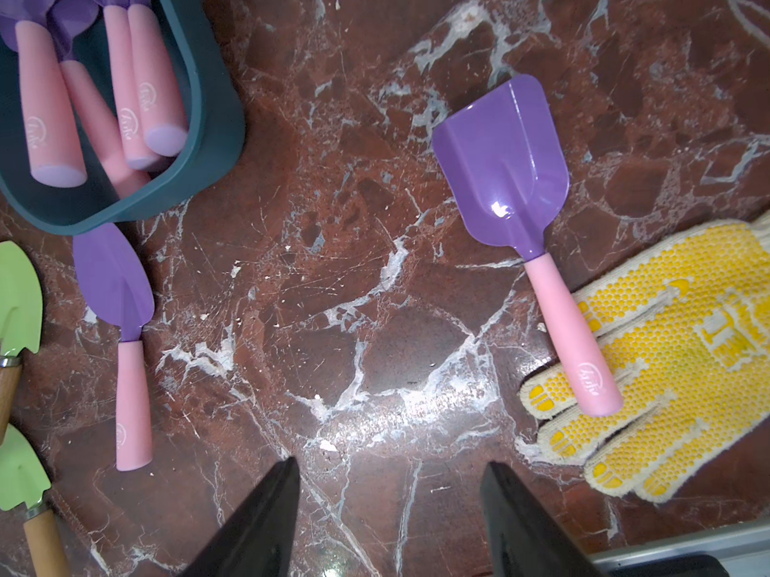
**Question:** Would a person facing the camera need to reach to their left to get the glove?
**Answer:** Yes

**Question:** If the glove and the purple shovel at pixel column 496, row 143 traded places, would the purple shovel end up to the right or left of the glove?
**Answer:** Right

